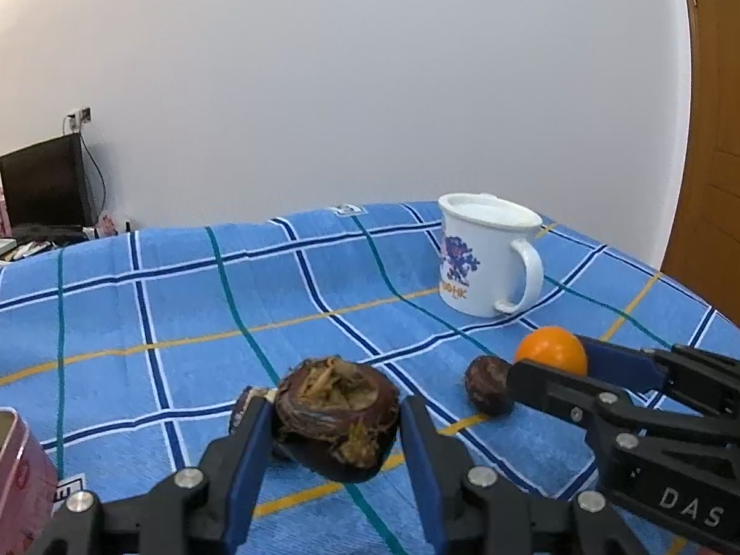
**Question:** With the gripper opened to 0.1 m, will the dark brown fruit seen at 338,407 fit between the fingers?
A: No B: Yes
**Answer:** B

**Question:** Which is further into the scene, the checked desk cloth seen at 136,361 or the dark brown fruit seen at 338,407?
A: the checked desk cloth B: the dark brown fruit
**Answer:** A

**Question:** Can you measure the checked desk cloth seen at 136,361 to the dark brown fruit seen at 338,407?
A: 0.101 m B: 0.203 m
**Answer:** B

